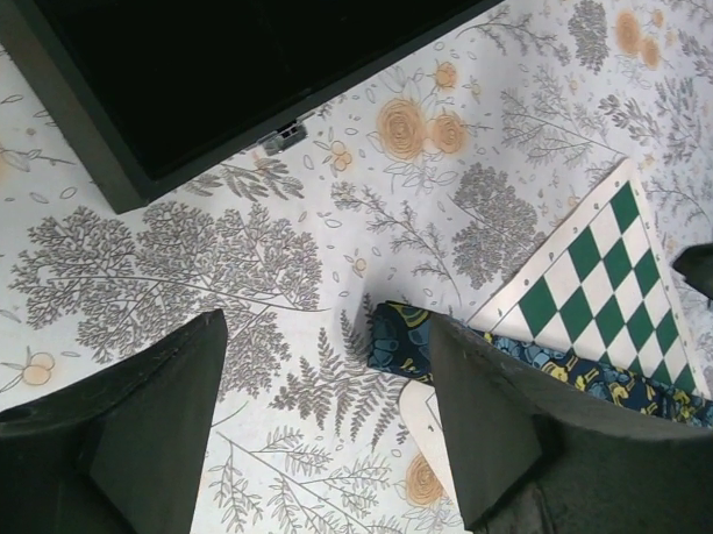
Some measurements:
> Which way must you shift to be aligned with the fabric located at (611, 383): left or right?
right
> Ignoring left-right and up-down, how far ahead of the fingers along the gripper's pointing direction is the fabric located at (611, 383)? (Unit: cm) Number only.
11.6
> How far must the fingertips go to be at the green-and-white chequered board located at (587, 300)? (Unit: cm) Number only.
36.3
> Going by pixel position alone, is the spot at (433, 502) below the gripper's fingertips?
yes
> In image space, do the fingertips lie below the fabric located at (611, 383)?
no
